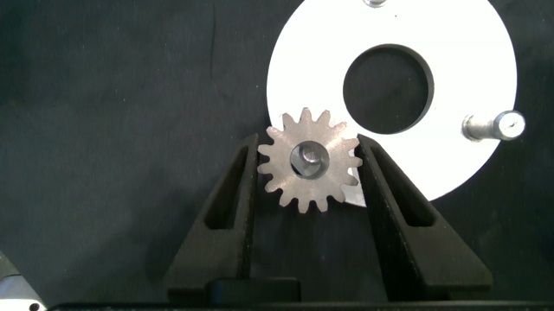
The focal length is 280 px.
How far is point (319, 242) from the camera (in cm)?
17.6
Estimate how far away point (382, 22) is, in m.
0.158
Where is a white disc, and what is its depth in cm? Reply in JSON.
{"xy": [468, 52], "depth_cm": 15.5}
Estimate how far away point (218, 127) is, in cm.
17.5
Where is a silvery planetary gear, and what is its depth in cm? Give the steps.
Location: (309, 161)
Edge pixels: (309, 112), (309, 201)
Size in the image = 201 − 112 = 89 px
Physical size ≈ 3.4 cm
Depth = focal length × physical size ÷ size in the image = 280 × 3.4 ÷ 89 = 10.7 cm
